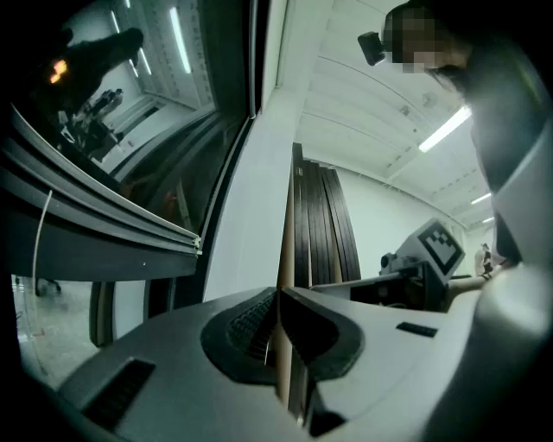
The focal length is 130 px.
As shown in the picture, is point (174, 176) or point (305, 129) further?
point (305, 129)

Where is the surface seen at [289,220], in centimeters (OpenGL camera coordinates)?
(5.1, 0.6, -60.0)

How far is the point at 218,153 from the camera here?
46.1cm

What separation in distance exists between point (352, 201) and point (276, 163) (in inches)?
72.93

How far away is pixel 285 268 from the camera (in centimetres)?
54.7

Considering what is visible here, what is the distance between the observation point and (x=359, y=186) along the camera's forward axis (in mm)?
2118

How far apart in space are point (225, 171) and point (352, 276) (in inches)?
33.98

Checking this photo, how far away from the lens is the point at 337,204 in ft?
2.610

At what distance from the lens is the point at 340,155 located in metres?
2.015

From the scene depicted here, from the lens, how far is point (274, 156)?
61.5cm

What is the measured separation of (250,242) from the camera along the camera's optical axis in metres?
0.472

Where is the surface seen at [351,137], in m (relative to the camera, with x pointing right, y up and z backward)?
(1.122, 1.295, -1.635)

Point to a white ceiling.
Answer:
(363, 78)

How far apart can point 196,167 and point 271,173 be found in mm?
324

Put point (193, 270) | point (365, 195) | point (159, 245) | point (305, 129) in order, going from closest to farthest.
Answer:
point (159, 245), point (193, 270), point (305, 129), point (365, 195)

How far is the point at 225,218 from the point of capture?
48.0 centimetres

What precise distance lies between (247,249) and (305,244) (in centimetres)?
25.8

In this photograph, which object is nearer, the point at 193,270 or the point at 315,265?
the point at 193,270
